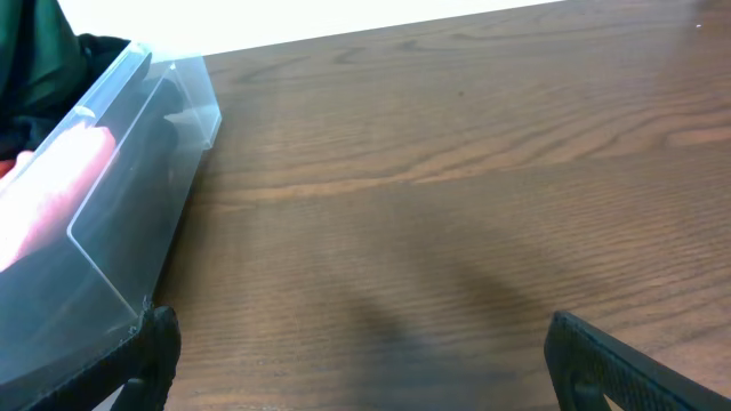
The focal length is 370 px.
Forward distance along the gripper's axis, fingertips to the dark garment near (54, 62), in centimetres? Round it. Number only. 21
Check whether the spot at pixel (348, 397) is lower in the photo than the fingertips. yes
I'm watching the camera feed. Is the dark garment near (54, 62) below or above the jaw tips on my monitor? above
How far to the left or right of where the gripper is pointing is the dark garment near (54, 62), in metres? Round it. left 0.22
